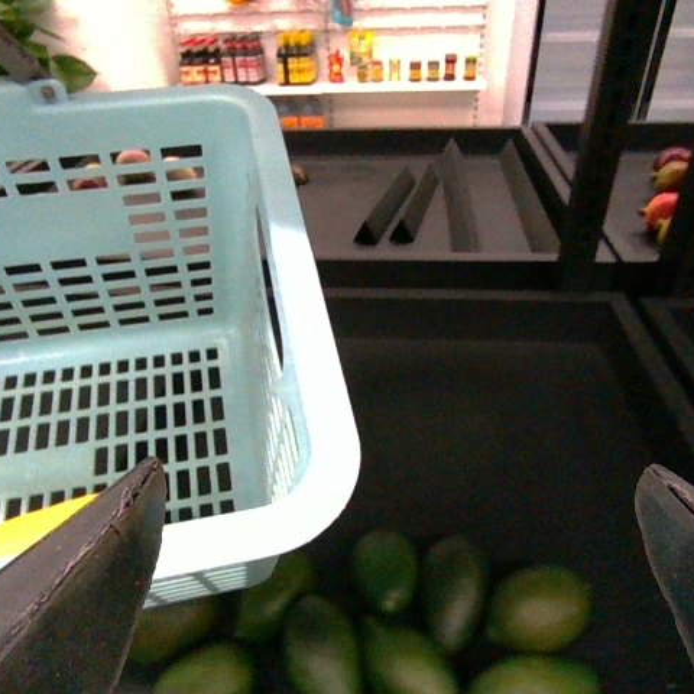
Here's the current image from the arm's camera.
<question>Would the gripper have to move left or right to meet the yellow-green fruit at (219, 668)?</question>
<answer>left</answer>
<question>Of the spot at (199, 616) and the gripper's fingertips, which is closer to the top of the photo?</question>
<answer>the gripper's fingertips</answer>
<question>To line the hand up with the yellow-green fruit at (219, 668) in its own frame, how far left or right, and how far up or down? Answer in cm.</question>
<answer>left: 9.7 and down: 29.9</answer>
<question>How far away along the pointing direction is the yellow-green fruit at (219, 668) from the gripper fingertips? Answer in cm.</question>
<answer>14.6</answer>
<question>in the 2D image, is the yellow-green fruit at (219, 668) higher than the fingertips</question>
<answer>no</answer>
